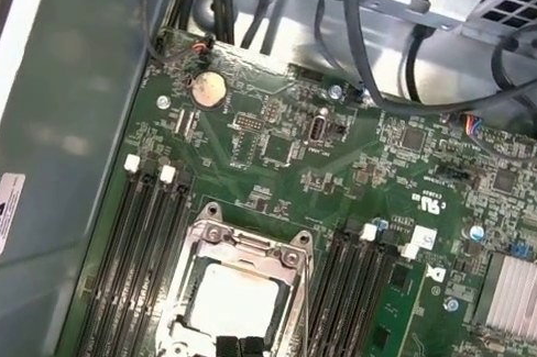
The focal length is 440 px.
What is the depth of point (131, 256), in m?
0.25
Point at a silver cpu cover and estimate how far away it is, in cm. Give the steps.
Pixel: (238, 282)
Opposite edges: (172, 282), (297, 320)
Apparent size = √((297 − 172)² + (320 − 282)²) = 131 px
Real size ≈ 7.5 cm
Depth = focal length × real size ÷ apparent size = 440 × 7.5 ÷ 131 = 25.2 cm
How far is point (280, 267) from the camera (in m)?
0.25
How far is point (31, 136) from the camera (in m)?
0.15
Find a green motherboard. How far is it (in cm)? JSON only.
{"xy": [282, 145], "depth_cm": 25.5}
